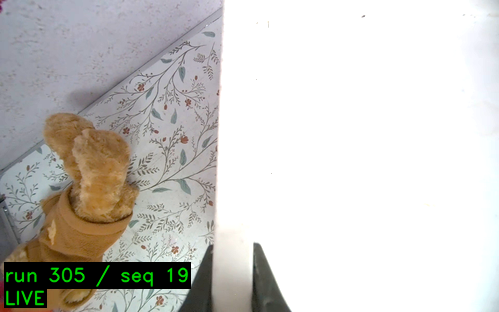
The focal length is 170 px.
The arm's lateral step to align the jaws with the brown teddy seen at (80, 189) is 23.1 centimeters to the left.
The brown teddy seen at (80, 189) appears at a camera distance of 25.6 centimeters.
